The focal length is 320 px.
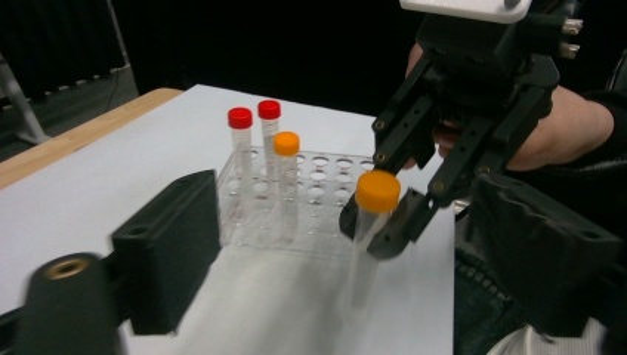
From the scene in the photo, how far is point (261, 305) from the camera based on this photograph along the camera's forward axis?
0.270 meters

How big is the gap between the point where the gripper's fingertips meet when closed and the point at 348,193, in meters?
0.176

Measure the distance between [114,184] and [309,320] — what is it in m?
0.292

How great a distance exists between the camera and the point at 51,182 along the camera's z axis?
385 mm

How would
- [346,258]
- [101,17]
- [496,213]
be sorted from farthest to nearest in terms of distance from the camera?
[101,17] → [346,258] → [496,213]

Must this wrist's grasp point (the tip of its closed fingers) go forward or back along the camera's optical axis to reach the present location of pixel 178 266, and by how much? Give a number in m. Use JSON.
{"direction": "back", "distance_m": 0.035}

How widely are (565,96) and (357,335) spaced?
225 mm

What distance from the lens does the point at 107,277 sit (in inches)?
2.65

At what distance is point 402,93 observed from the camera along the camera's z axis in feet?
0.640

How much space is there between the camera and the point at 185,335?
24.7cm

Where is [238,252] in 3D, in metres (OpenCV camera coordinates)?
(-0.073, 0.073, 0.315)

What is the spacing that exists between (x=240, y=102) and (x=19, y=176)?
332 mm

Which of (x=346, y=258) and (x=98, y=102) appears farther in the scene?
(x=98, y=102)

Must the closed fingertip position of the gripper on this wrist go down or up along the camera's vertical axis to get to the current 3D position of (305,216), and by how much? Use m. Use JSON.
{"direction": "down", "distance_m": 0.027}

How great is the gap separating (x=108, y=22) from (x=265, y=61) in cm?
176.0

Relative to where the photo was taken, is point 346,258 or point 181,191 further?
point 346,258

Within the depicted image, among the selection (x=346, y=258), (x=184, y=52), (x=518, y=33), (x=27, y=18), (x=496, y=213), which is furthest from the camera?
(x=27, y=18)

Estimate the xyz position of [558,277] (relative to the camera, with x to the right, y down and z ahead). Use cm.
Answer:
(4.8, 1.9, 6.3)

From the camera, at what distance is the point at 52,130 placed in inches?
65.59

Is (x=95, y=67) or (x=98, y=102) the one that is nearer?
(x=98, y=102)

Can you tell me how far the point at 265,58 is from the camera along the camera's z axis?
3.575 feet

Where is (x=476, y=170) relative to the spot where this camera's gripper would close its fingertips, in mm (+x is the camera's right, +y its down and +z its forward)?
(72, -11, 46)

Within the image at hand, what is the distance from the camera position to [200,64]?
127.4 centimetres

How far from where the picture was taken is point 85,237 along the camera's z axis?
320 millimetres

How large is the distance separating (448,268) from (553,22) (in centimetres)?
22.6

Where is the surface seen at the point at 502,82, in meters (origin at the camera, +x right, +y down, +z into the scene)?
(0.098, -0.050, 0.166)

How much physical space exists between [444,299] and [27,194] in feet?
1.511
